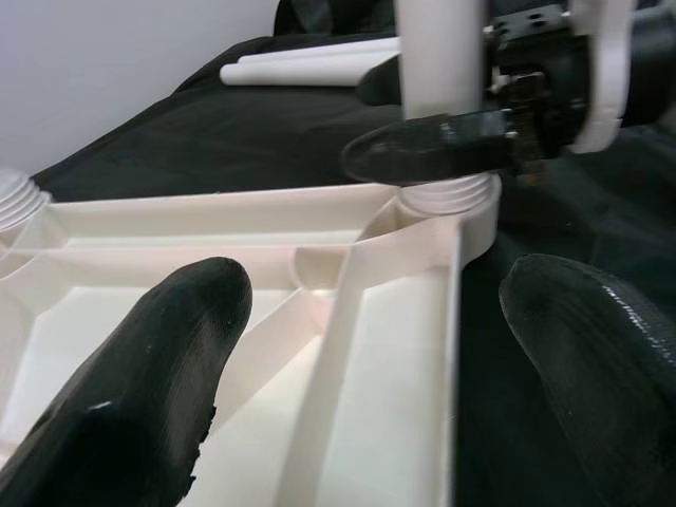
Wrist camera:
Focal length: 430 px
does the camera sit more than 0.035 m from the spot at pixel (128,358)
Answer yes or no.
Yes
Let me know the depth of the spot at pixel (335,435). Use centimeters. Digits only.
17.1
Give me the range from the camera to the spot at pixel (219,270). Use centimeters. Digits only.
8.9
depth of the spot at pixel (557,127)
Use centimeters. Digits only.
17.4
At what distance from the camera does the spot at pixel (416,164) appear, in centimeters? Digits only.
17.7
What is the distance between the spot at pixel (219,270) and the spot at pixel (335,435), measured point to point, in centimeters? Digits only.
11.0
